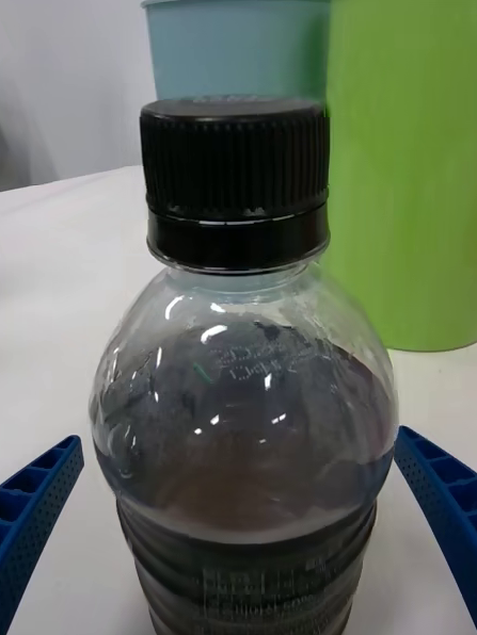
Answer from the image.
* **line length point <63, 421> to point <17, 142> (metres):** 1.391
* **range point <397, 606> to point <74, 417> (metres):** 0.200
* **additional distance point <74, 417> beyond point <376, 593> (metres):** 0.089
